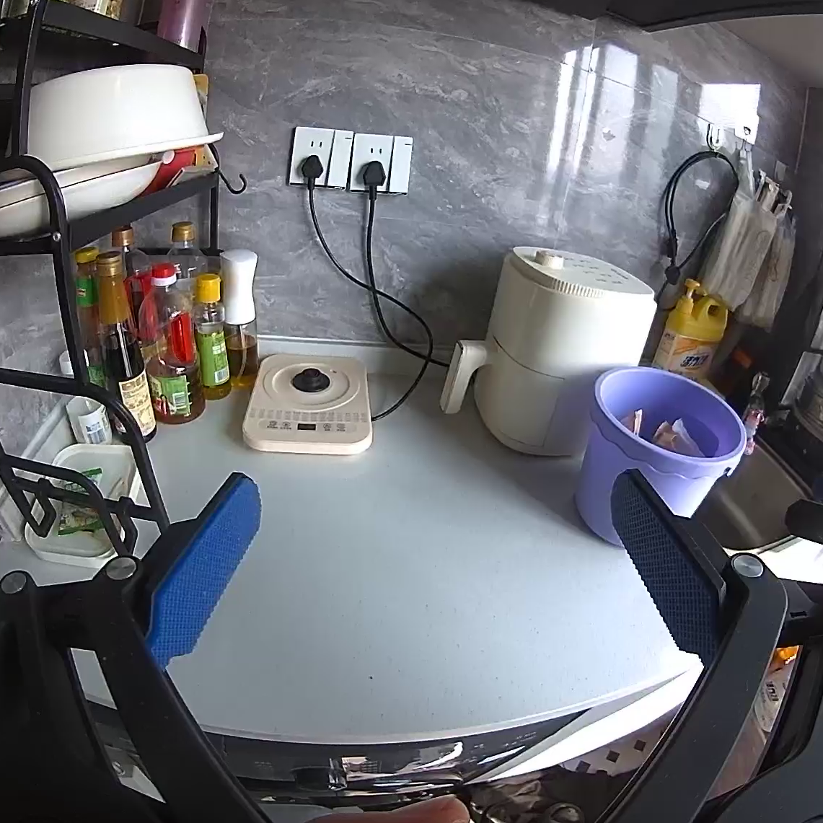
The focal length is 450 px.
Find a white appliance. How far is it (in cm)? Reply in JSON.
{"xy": [311, 402], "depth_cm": 60.2}
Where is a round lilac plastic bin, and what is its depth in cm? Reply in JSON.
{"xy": [663, 395], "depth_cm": 52.9}
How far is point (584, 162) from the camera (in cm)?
65.4
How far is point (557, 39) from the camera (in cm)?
54.9
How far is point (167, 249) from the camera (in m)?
0.600
